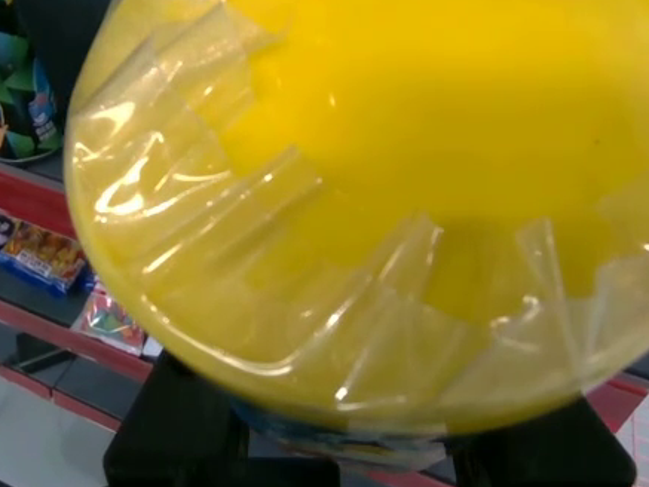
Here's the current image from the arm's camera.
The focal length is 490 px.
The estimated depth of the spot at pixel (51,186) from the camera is 37.9 cm.
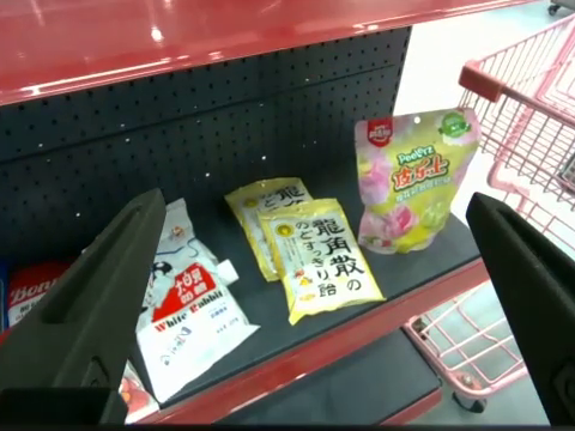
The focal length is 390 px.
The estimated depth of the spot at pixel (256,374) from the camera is 46.3 cm.
